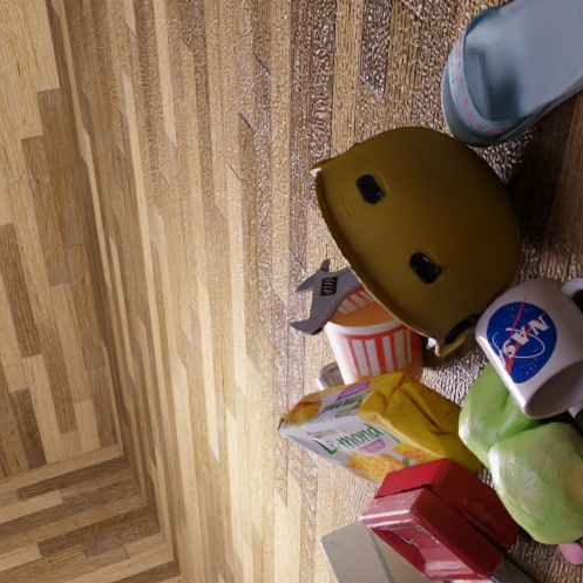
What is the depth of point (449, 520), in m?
1.17
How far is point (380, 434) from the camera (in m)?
1.20
